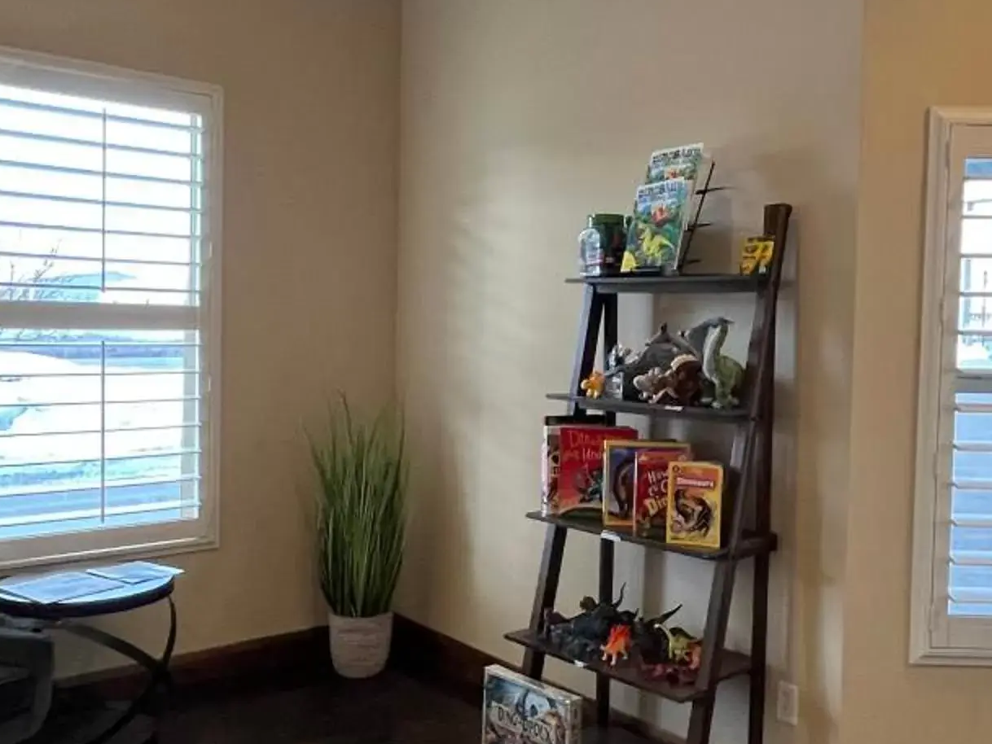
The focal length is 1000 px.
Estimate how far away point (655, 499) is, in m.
2.936
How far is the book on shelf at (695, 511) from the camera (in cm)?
280.3
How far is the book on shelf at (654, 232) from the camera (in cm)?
297.5
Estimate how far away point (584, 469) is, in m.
3.164
